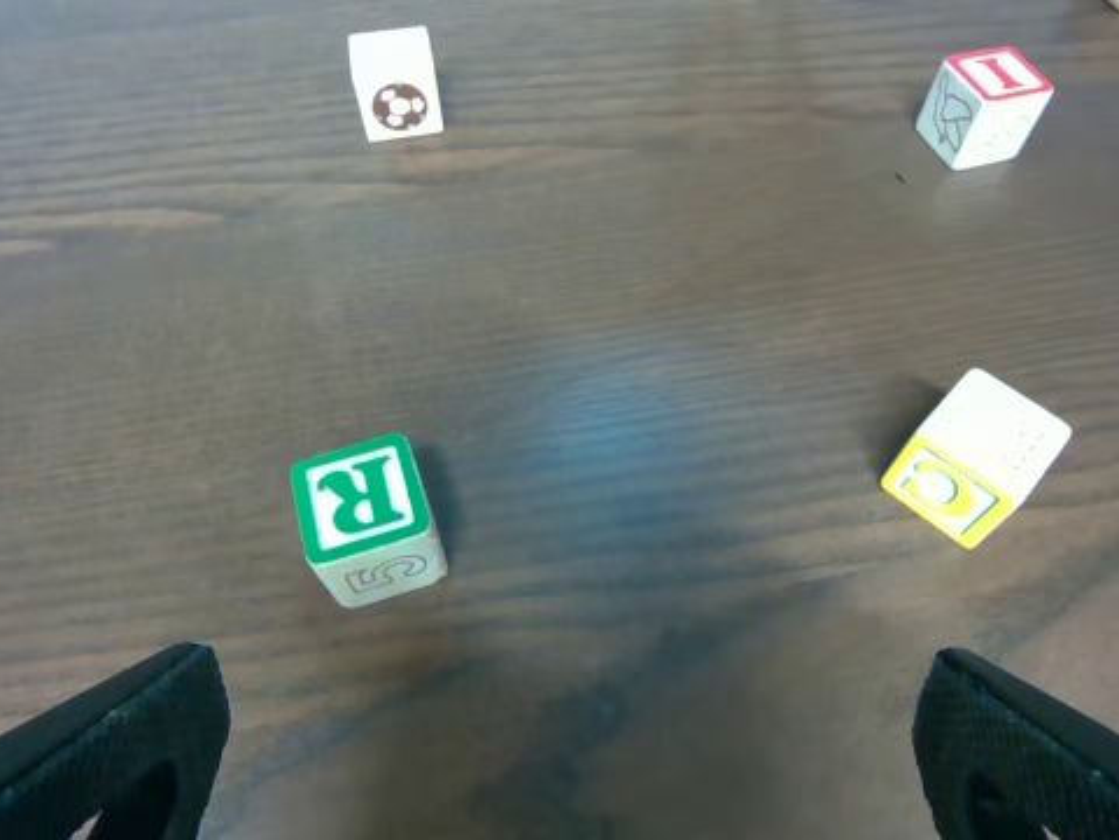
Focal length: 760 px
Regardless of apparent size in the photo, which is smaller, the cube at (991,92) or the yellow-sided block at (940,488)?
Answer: the yellow-sided block
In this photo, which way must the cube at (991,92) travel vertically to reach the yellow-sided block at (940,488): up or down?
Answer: down
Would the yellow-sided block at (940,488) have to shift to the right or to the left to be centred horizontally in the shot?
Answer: left
